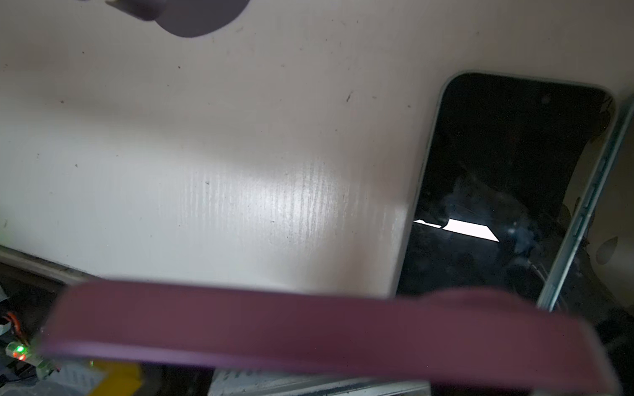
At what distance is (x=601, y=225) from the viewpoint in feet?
0.430

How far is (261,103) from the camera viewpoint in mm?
164

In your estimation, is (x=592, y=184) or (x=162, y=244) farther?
(x=162, y=244)

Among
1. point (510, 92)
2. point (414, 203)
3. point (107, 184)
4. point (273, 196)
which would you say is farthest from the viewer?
point (107, 184)

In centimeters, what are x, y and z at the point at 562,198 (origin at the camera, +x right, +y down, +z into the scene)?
(11.6, 0.0, 13.2)

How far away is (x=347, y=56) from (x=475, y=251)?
0.118 metres

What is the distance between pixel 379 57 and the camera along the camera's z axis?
0.140m

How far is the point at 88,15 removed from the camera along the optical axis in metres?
0.177

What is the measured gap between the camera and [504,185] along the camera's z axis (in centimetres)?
13.7

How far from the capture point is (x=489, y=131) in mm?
131

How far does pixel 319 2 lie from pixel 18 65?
0.229 m

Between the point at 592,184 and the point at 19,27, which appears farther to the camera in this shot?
the point at 19,27

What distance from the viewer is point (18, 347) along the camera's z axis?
0.281 meters

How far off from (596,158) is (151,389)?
18.1cm

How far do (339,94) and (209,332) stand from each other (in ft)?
0.426

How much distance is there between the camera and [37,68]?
7.87 inches

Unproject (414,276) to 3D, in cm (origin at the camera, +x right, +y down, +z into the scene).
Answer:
(5.6, 4.2, 16.5)

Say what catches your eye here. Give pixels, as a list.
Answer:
- purple phone (300, 336)
